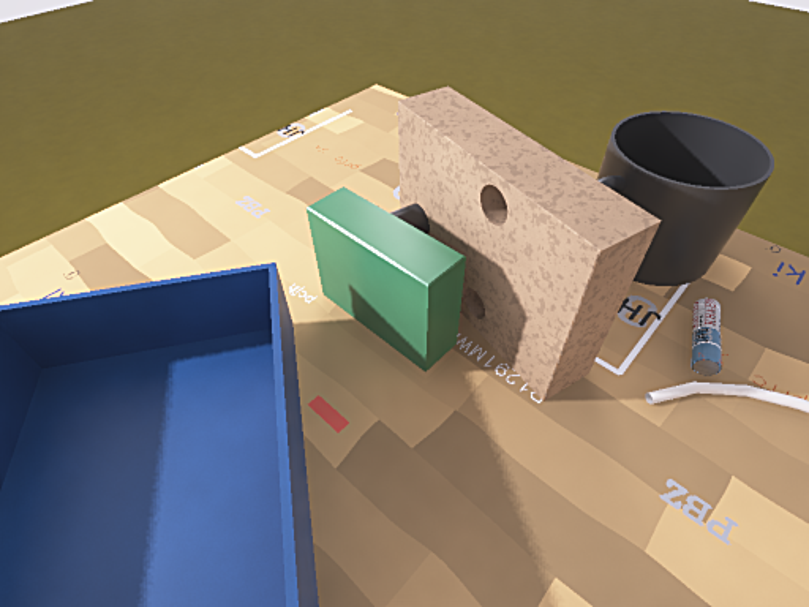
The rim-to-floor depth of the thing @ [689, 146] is 3 inches.
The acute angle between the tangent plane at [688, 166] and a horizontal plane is 89 degrees.
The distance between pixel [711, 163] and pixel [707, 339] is 5 inches.
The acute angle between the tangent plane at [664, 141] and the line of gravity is 0 degrees.
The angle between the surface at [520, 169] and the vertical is 90 degrees.
